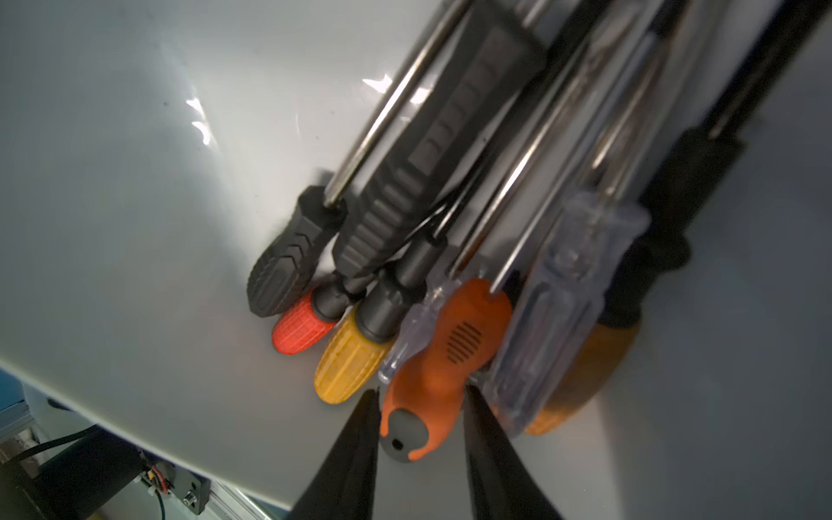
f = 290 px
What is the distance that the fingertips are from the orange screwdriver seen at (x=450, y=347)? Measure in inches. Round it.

Approximately 1 in

